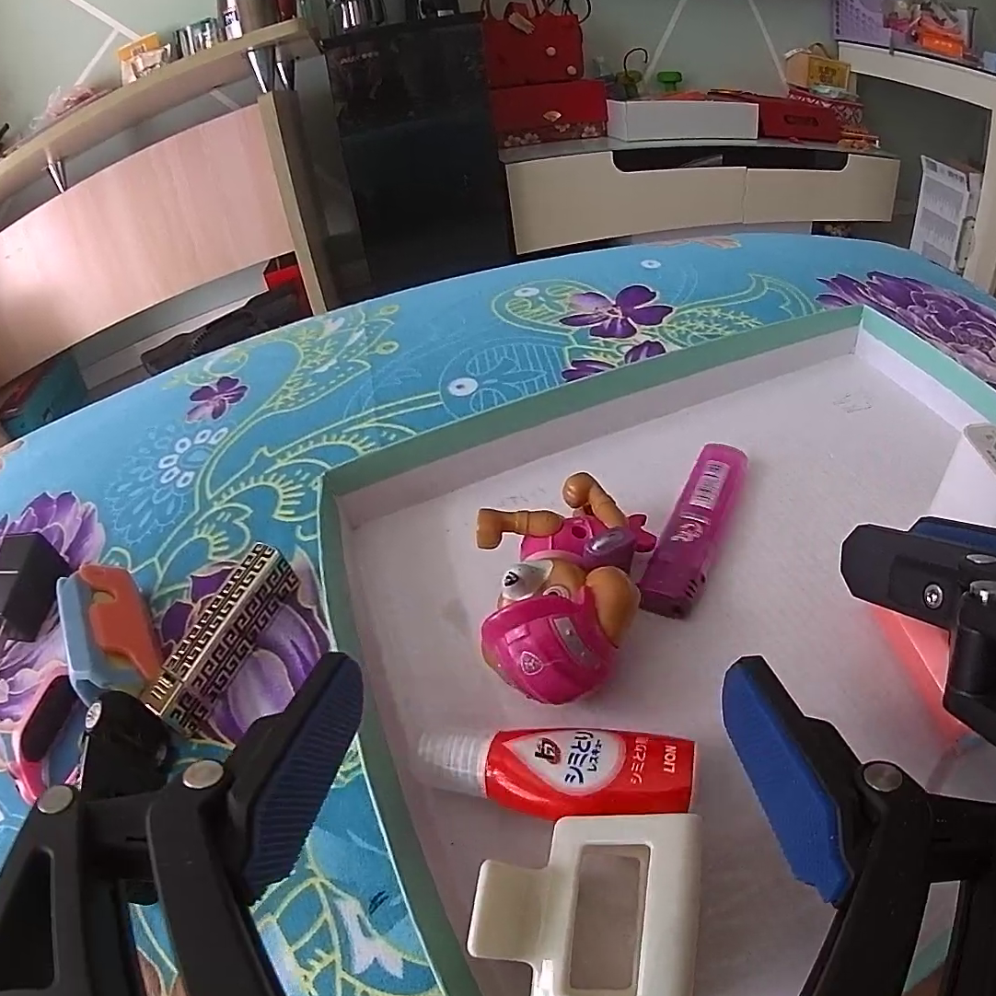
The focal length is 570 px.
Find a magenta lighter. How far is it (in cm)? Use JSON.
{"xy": [693, 529], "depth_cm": 18.9}
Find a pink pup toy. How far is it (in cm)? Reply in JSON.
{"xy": [560, 603], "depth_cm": 14.1}
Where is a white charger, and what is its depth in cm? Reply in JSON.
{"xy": [988, 479], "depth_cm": 15.1}
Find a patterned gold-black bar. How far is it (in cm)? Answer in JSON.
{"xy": [224, 640], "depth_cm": 17.4}
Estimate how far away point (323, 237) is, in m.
1.120
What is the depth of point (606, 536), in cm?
17.0
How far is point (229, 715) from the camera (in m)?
0.169
